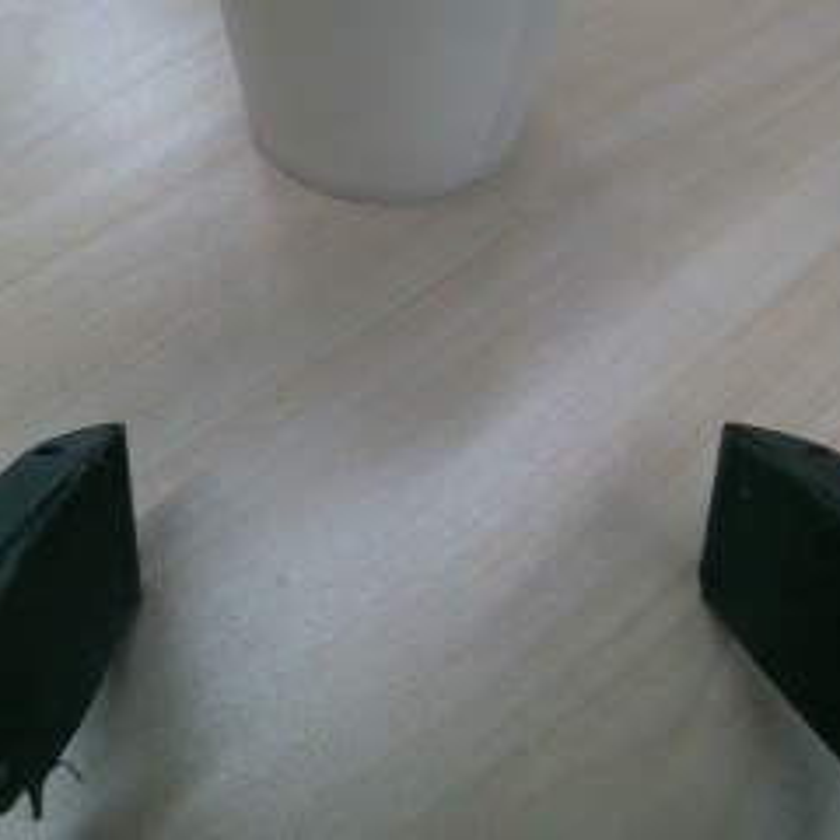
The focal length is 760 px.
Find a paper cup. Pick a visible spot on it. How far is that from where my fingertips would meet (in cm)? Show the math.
Where the fingertips would meet: at (411, 470), depth ≈ 11.4 cm
Paper cup: at (390, 82), depth ≈ 11.8 cm
Forward = object depth − fingertip depth = 11.8 − 11.4 = 0.4 cm
Right of the fingertips ≈ -0.3 cm
Down from the fingertips ≈ -6.0 cm
Total distance = √(forward² + right² + down²) = √(0.4² + (-0.3)² + (-6.0)²) = 6.0 cm
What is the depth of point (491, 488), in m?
0.118
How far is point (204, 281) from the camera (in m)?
0.135
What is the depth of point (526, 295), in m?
0.134
